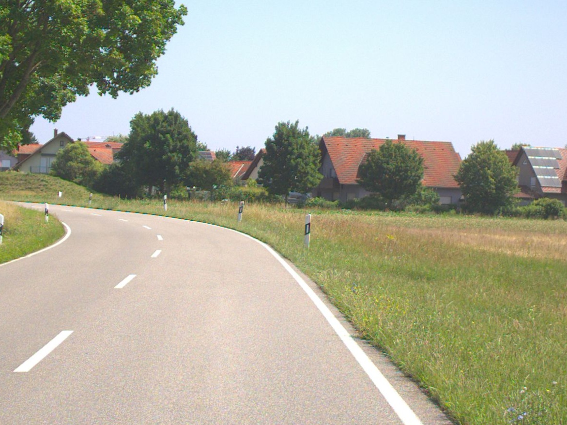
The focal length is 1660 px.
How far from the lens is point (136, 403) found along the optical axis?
1171cm

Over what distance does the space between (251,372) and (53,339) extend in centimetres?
357

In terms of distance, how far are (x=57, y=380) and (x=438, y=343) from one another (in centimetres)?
314

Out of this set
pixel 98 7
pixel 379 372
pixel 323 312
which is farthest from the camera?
pixel 98 7

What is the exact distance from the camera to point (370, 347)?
52.8 ft

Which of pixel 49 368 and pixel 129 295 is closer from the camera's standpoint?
pixel 49 368

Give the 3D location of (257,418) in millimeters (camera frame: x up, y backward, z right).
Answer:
(-1368, -11075, -172)

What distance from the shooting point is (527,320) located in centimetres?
1866

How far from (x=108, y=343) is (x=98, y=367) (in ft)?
6.95

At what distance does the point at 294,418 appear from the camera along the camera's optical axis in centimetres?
1110

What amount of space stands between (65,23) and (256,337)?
30605 mm

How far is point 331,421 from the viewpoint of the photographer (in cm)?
1089

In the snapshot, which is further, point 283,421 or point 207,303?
point 207,303

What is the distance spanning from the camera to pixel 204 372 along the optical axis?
543 inches

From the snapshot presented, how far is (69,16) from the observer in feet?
150

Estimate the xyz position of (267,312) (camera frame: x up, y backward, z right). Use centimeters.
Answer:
(-123, -2049, -20)

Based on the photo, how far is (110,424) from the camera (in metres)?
10.7

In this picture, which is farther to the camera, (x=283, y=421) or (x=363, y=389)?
(x=363, y=389)

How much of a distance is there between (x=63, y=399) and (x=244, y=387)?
4.91 ft

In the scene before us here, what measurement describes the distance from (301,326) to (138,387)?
593cm

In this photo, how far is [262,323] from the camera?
18906 millimetres

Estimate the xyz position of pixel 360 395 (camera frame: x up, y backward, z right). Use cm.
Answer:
(-136, -1246, 57)

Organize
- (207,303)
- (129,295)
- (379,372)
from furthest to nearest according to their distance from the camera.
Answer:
(129,295) > (207,303) > (379,372)
